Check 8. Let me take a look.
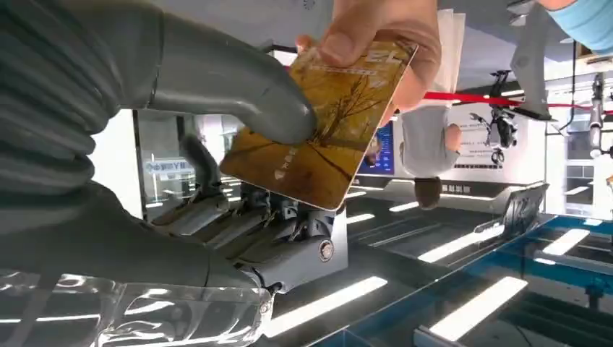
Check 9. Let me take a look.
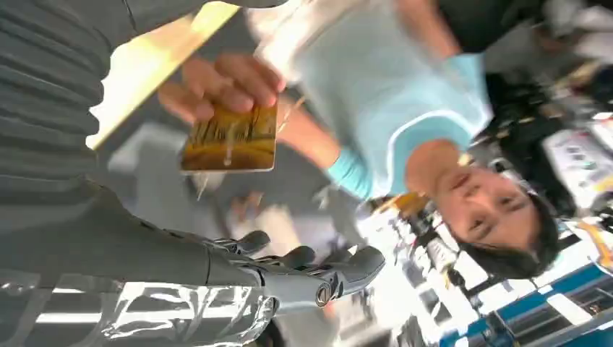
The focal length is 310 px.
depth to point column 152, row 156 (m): 1.60
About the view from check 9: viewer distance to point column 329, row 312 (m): 2.23
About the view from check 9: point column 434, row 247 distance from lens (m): 3.75
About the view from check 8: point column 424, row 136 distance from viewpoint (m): 2.17
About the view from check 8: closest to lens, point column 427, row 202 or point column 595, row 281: point column 427, row 202
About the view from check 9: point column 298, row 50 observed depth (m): 0.81
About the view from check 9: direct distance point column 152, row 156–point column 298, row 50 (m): 1.13
